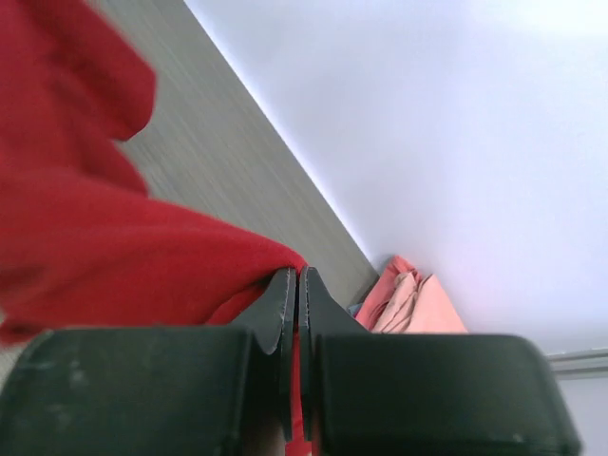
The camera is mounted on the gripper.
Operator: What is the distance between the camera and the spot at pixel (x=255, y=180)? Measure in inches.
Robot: Its depth is about 27.0 inches.
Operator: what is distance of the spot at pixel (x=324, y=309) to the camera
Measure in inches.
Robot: The depth is 3.7 inches.
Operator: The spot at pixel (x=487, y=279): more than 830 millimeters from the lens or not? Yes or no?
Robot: No
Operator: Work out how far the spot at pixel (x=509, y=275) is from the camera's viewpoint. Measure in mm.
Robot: 637 millimeters from the camera.
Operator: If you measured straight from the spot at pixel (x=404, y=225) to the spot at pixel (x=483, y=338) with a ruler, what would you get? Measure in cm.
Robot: 70.3 centimeters or so.
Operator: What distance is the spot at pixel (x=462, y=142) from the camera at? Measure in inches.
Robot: Its depth is about 22.9 inches.
